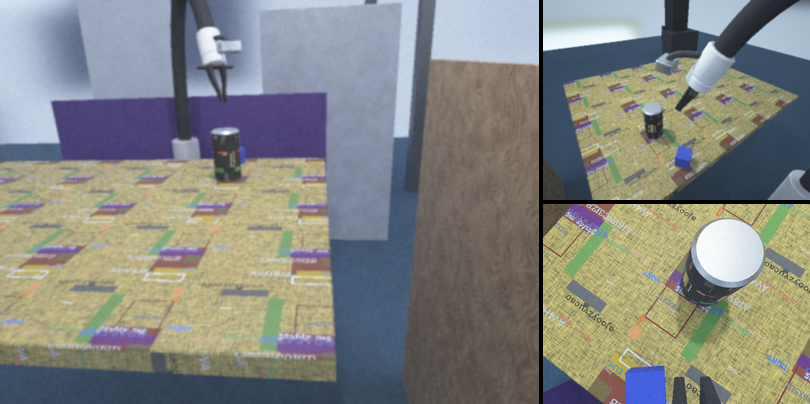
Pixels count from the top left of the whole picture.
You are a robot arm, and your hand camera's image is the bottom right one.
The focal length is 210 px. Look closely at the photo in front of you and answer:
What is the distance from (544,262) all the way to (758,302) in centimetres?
31.5

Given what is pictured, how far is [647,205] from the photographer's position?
0.316 m

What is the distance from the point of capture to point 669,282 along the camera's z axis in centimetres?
29.9

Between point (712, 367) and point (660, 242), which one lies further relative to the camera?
point (660, 242)

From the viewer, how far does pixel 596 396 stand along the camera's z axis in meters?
0.270

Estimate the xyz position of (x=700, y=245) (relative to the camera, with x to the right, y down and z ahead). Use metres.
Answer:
(0.021, -0.052, 0.181)

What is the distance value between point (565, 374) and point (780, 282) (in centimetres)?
104.9

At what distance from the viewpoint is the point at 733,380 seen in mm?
284

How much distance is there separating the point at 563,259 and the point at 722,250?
0.774 feet

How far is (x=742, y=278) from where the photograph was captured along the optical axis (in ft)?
0.585

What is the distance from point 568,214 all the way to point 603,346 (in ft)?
0.684

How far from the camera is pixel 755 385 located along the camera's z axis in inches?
11.23

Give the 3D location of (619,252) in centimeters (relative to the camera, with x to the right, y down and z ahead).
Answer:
(-8.5, -7.7, 30.1)

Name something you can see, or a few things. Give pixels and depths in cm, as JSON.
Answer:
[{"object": "cube", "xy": [645, 391], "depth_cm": 23.3}, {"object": "can", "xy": [722, 261], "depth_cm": 18.0}]

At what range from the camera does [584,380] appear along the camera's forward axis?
0.891 ft

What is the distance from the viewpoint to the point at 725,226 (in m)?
0.185
